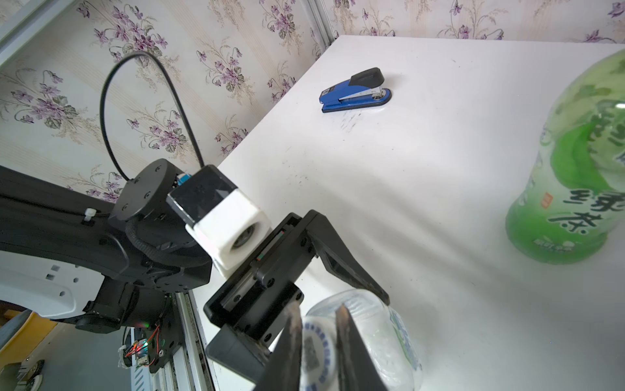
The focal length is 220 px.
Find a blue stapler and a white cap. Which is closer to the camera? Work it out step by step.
Blue stapler: pixel (356, 93), depth ≈ 44.6 cm
White cap: pixel (317, 378), depth ≈ 8.4 cm
Depths: 8.4 < 44.6
Answer: white cap
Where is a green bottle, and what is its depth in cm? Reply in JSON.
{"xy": [567, 209], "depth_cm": 16.1}
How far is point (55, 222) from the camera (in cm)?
17.8
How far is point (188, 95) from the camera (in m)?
0.58
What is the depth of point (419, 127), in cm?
37.7
